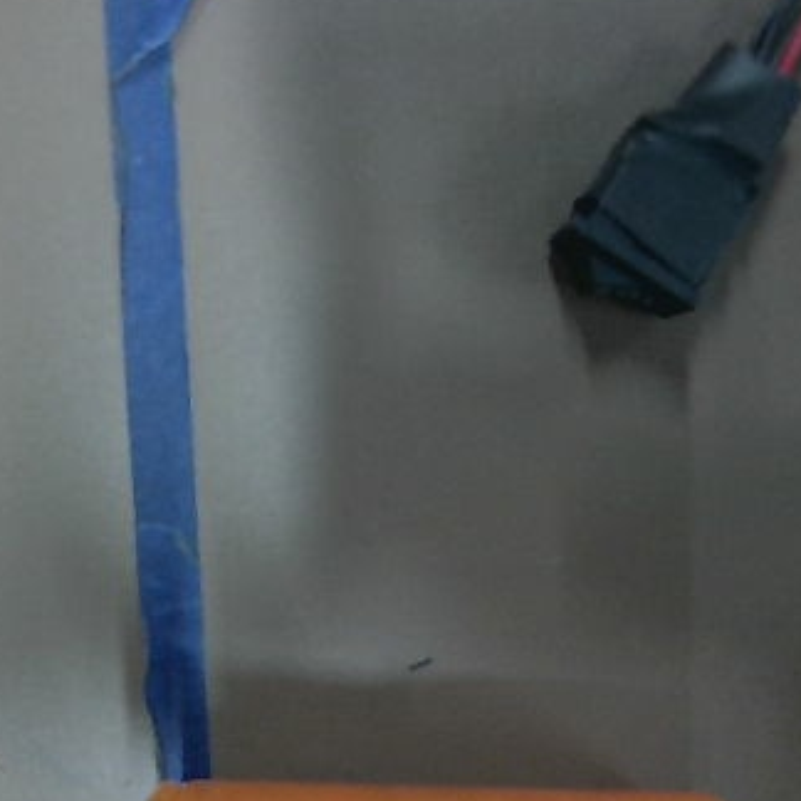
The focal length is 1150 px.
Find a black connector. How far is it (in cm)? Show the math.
Location: (671, 201)
Edge pixels: (609, 294), (757, 61)
Size in the image = √((757 - 609)² + (294 - 61)²) = 276 px
Real size ≈ 3.8 cm
Distance = focal length · real size / size in the image = 1150 · 3.8 / 276 = 15.8 cm
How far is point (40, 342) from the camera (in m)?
0.18
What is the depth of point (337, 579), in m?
0.18
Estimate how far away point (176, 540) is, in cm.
18.1
